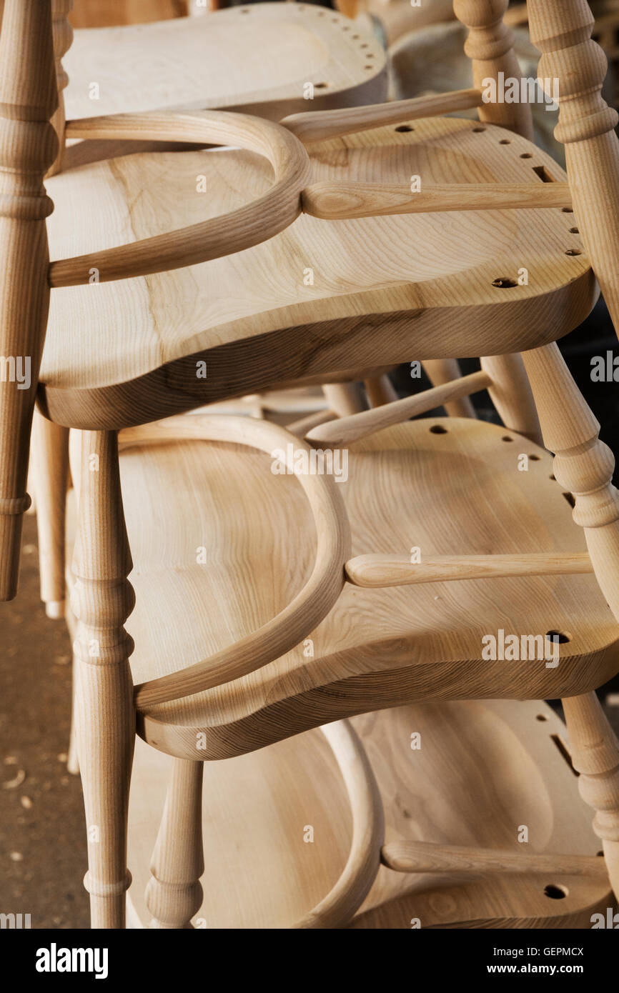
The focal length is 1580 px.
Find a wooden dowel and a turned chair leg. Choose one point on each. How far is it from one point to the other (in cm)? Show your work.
Wooden dowel: pixel (427, 198), depth ≈ 115.2 cm
Turned chair leg: pixel (104, 674), depth ≈ 122.5 cm
Gap across the image ≈ 43.1 cm
Depth gap = 122.5 − 115.2 = 7.3 cm
Distance = √(gap across the image² + depth gap²) = √(43.1² + 7.3²) = 43.7 cm
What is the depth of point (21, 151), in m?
1.021
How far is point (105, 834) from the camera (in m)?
1.256
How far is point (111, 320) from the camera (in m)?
1.168
